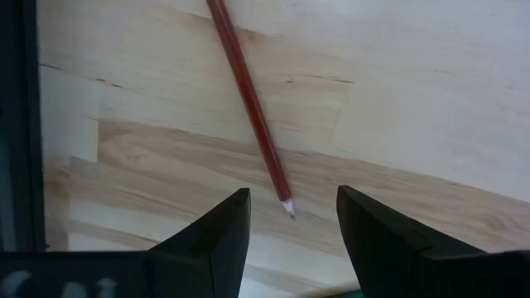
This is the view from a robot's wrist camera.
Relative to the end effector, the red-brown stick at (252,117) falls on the left.
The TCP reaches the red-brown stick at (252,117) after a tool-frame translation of 1.8 cm left, 2.5 cm up and 3.7 cm forward.
